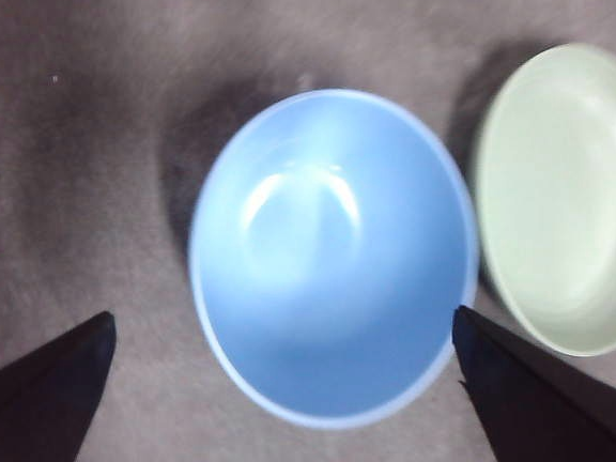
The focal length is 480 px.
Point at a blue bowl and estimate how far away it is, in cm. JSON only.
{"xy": [334, 253], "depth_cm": 25.9}
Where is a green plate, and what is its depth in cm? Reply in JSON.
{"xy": [548, 157], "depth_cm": 32.8}
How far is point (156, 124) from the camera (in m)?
0.225
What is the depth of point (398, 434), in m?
0.279
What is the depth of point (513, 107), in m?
0.310
